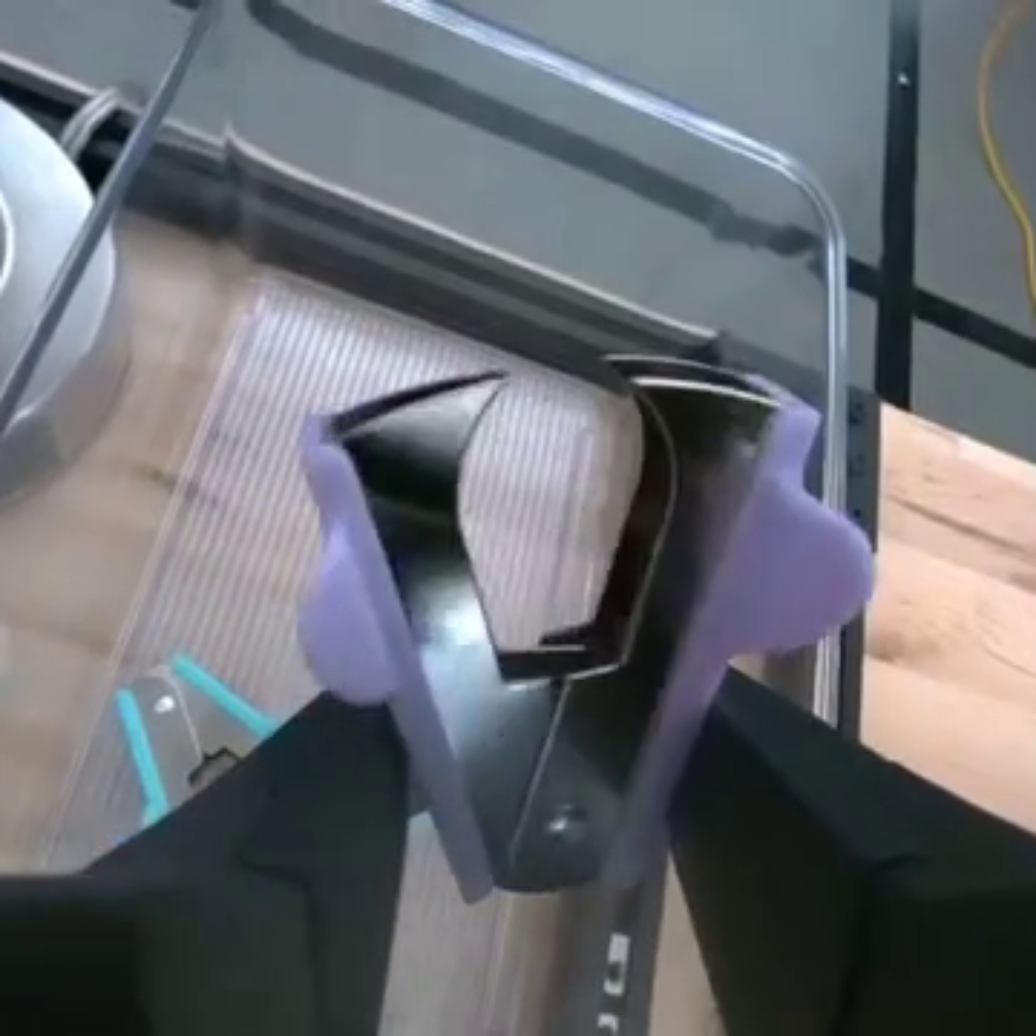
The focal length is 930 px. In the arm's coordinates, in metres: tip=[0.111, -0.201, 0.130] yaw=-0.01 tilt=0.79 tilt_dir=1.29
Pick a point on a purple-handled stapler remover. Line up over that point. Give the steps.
Purple-handled stapler remover: pixel (438, 600)
Spot straight below the gripper: (539, 681)
Error right in the image ≈ -0.020 m
Error up in the image ≈ 0.000 m
Image right, in the arm's axes = (cos(yaw), sin(yaw)) = (cos(-0.01), sin(-0.01)) = (1.000, -0.010)
Image up, in the arm's axes = (-sin(yaw), cos(yaw)) = (0.010, 1.000)
Move = error right * image right + error up * image up = -0.020 * (1.000, -0.010) + 0.000 * (0.010, 1.000) = (-0.020, 0.000) m
Target = tip + move = (0.111, -0.201) + (-0.020, 0.000) = (0.091, -0.201) m
Length of the move = sqrt((-0.020)^2 + 0.000^2) = 0.02000 m
Already lined up (within 0.02 m)? 0.02000 >= 0.02, so no
